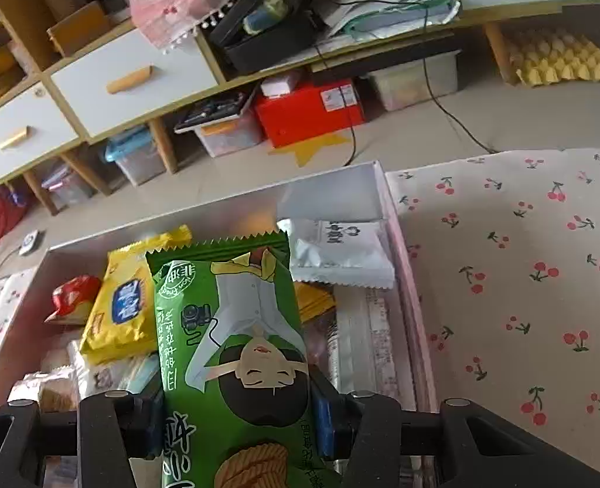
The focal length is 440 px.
### Identify whichever of the spot at (476,386) and the spot at (343,13) lies farther from the camera.
the spot at (343,13)

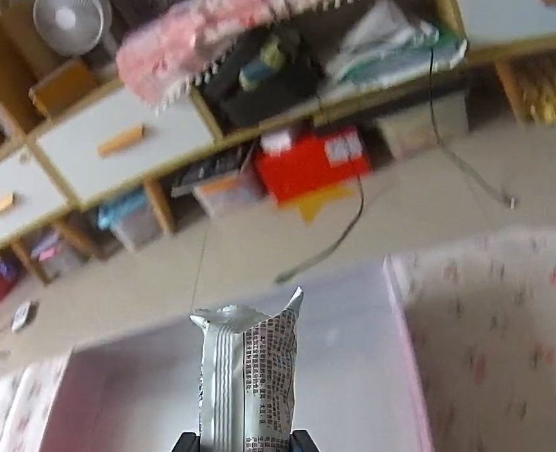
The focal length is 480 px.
### Identify whichever of the spot at (468,228) and the spot at (156,331) lies farther from the camera.
the spot at (468,228)

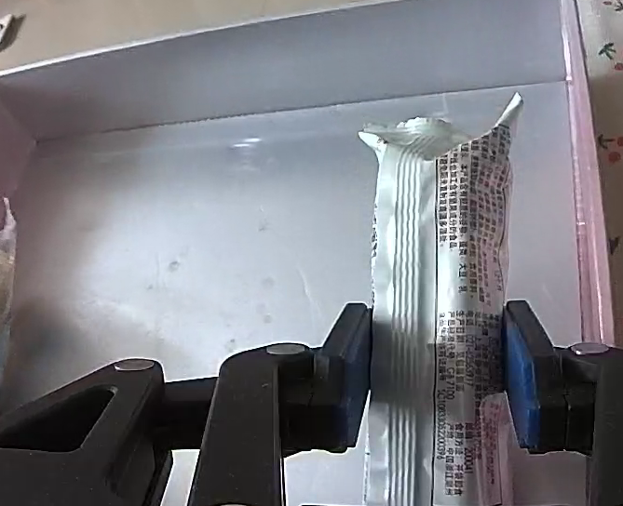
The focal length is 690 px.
### Identify whichever of the spot at (193,406) and the spot at (288,296) lies farther from the camera.
the spot at (288,296)

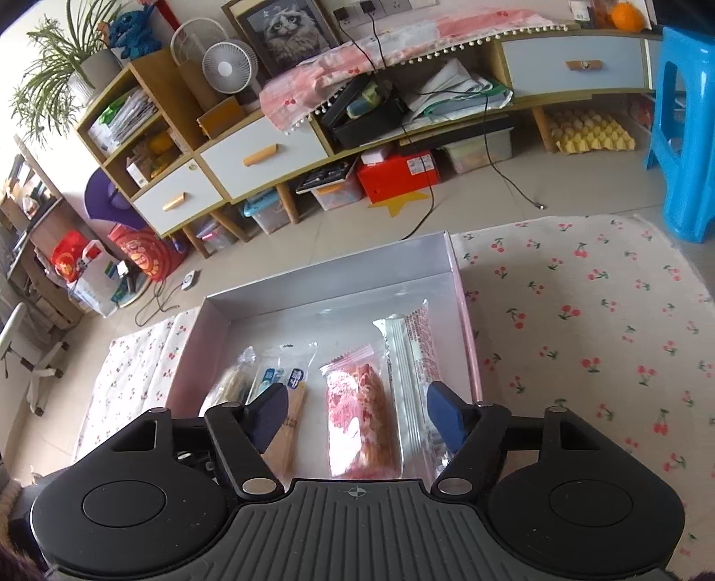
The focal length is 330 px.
### Identify whichever of the spot at (406,28) and the spot at (526,329) lies farther from the camera.
the spot at (406,28)

